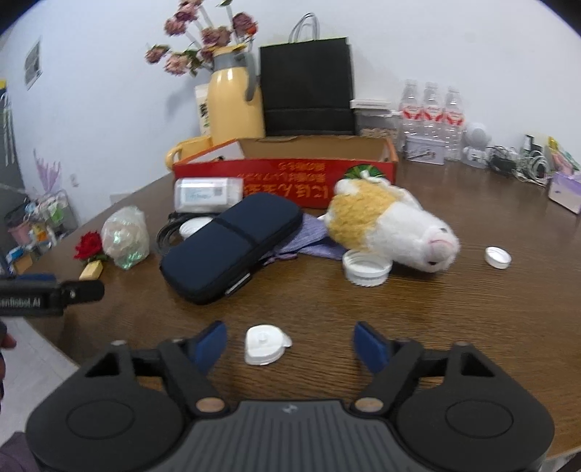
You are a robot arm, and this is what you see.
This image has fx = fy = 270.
Which of the white round cap at (265, 343) or the plush toy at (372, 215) has the larger y coordinate if y increases upward in the image?
The plush toy.

If a scanner swept across the photo starting from its right edge, which would it reach first, the white round cap at (265, 343) or the plush toy?
The plush toy.

The plush toy is not as close as the white plastic cap at (495, 256) to which side edge of the photo, left or right?
Right.

Is it false that the plush toy is smaller than the white round cap at (265, 343) in real life?
Yes.

A case fits the plush toy snugly. Would there be room to spare if the white round cap at (265, 343) were put in it instead?
Yes.

If the arm must approach the white round cap at (265, 343) from the side without crossing over the white plastic cap at (495, 256) in the image, should it come from the right or left?
Left.

